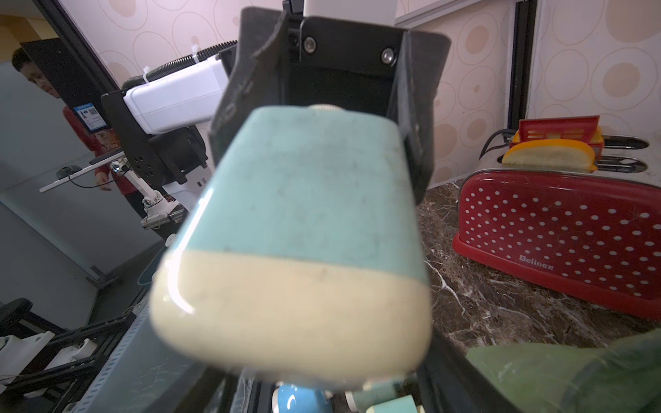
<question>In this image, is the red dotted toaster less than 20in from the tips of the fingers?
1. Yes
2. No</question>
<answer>1</answer>
